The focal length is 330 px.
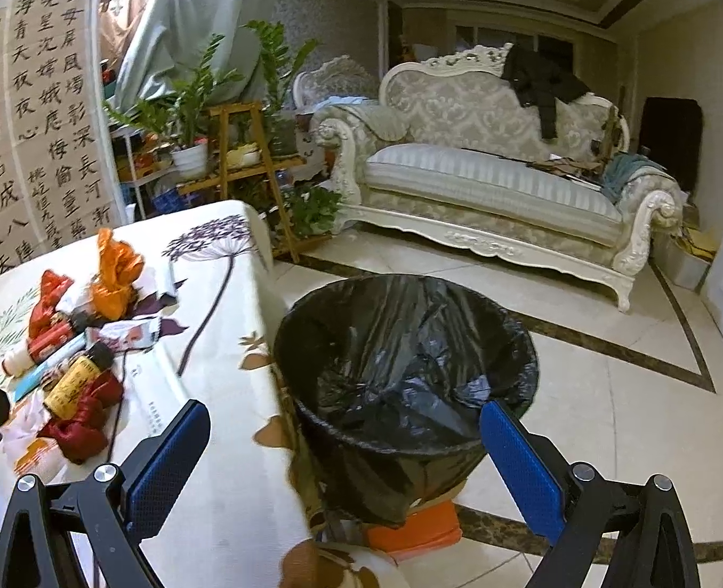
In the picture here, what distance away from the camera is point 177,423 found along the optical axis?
0.082 m

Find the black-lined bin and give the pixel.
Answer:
[406, 373]

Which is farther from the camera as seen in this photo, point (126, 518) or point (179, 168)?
point (179, 168)

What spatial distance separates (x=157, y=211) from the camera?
1289 millimetres

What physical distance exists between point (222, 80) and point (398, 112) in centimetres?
116.1

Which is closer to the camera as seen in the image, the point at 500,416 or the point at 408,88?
the point at 500,416

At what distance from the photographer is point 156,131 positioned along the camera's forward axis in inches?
39.38

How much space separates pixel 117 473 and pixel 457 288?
1.347ft

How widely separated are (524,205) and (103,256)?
1441 mm

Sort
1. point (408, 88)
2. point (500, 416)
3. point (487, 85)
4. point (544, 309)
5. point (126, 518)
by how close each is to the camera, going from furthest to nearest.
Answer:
point (408, 88)
point (487, 85)
point (544, 309)
point (500, 416)
point (126, 518)

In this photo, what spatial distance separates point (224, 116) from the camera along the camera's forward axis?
3.357ft

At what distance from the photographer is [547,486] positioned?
6.1 cm

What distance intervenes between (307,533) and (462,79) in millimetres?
2237

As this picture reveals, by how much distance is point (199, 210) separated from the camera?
44.7cm

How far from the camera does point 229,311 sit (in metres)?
0.244

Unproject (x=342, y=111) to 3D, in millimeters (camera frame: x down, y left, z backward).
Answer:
(-907, 84, -1457)

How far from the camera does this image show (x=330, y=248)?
166.4 centimetres

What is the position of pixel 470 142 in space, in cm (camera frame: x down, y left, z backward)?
(-91.6, -66.1, -175.8)
